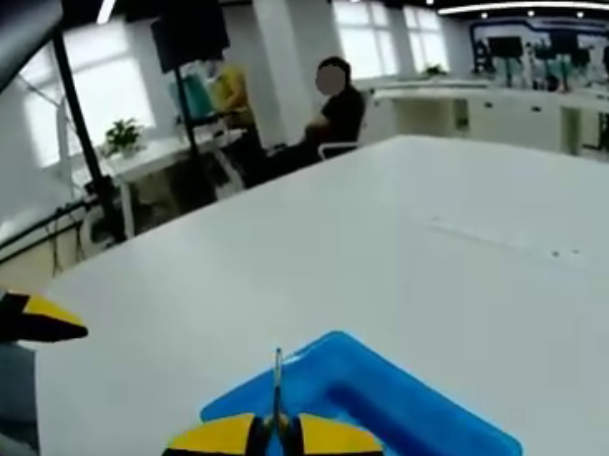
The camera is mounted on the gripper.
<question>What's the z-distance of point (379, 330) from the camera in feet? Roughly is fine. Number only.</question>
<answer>1</answer>
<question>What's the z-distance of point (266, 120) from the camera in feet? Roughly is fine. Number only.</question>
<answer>15</answer>
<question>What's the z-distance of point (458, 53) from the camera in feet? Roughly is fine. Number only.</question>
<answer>19</answer>
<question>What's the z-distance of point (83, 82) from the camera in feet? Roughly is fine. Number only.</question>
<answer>10</answer>
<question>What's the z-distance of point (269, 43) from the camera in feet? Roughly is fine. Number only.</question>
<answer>13</answer>
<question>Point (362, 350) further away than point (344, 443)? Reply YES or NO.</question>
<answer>YES</answer>
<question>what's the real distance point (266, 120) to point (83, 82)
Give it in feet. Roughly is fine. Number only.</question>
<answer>8</answer>
